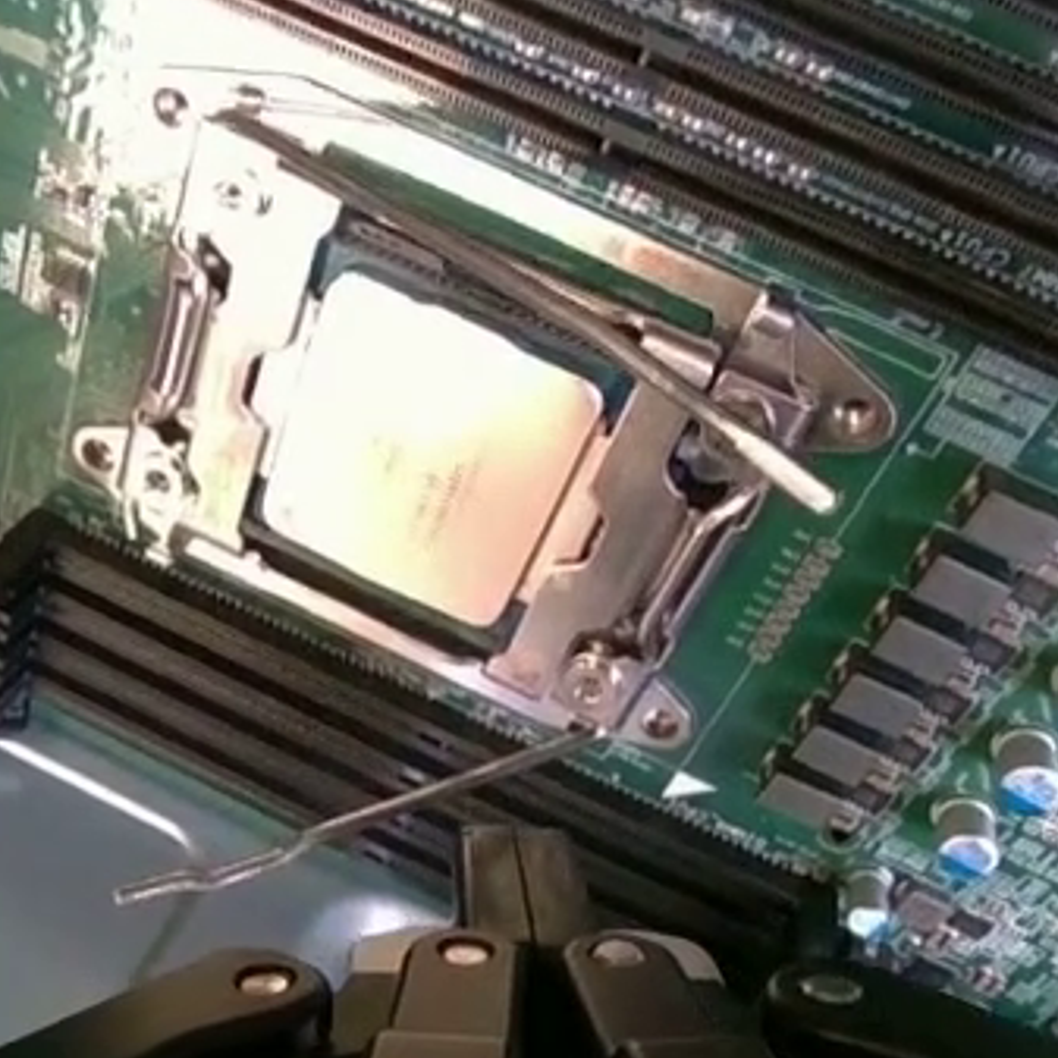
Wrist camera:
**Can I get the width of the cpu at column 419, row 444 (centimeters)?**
3.8 cm

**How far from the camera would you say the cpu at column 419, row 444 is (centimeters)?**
16.1 cm

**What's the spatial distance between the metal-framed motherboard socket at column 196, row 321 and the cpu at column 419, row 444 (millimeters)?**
34 mm

